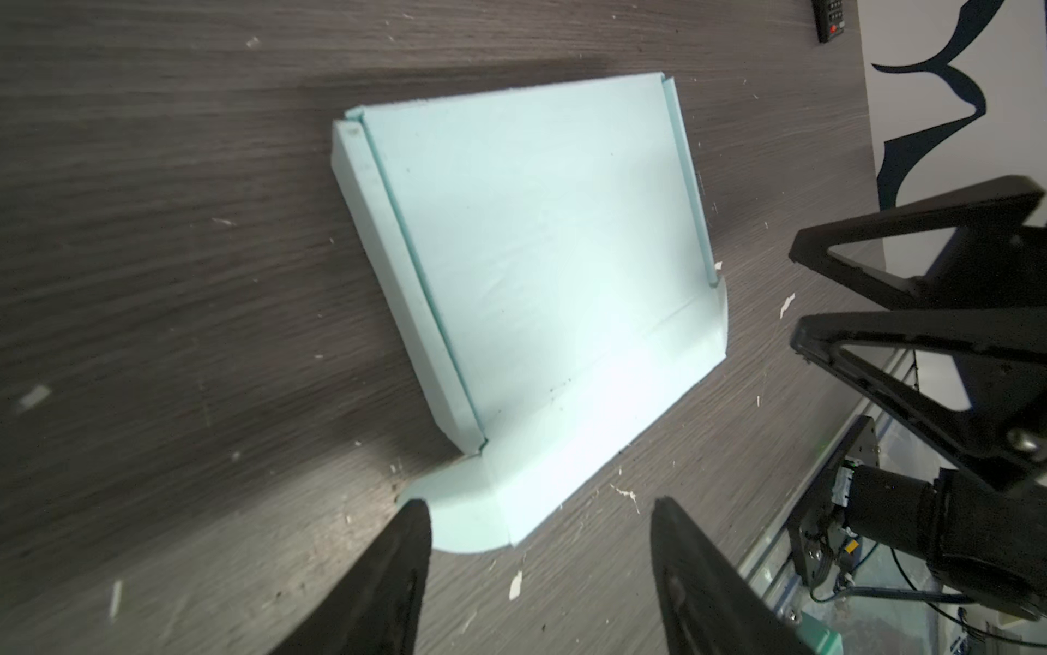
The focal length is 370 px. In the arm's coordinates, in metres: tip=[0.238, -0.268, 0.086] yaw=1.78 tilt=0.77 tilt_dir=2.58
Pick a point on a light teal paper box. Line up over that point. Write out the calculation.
Light teal paper box: at (525, 203)
Spot straight below the gripper: (495, 493)
Error right in the image ≈ 0.013 m
Error up in the image ≈ 0.088 m
Image right, in the arm's axes = (cos(yaw), sin(yaw)) = (cos(1.78), sin(1.78)) = (-0.208, 0.978)
Image up, in the arm's axes = (-sin(yaw), cos(yaw)) = (-0.978, -0.208)
Move = error right · image right + error up · image up = 0.013 · (-0.208, 0.978) + 0.088 · (-0.978, -0.208) = (-0.089, -0.006) m
New position = tip + move = (0.238, -0.268) + (-0.089, -0.006) = (0.149, -0.274) m
Distance to move = √((-0.089)² + (-0.006)²) = 0.089 m
Lined up before the move (within 0.02 m)? 0.089 ≥ 0.02, so no
